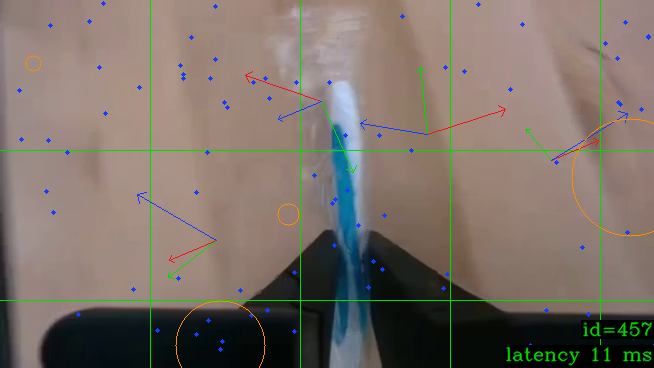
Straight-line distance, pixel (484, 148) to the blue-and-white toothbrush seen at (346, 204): 52 mm.
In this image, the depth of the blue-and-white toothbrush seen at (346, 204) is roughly 117 mm.
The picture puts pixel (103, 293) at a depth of 140 mm.
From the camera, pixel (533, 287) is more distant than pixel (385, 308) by 27 mm.
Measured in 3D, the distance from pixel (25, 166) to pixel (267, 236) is 129 mm.
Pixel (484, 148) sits 114 mm from the camera.
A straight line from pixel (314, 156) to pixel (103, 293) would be 107 mm long.
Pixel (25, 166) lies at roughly 158 mm from the camera.
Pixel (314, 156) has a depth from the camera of 127 mm.
